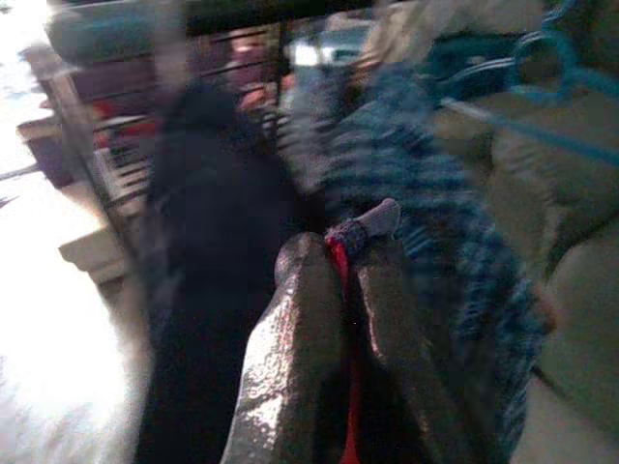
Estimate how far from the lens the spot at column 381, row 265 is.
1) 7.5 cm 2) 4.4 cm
1) 7.5 cm
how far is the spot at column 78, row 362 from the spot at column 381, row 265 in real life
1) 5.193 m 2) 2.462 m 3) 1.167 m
3) 1.167 m
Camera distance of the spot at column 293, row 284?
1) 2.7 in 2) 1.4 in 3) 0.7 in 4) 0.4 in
1) 2.7 in
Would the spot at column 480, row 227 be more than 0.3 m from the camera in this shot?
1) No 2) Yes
1) No
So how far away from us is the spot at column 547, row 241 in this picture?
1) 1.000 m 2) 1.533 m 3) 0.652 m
3) 0.652 m
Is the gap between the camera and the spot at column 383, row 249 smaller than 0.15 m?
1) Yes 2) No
1) Yes
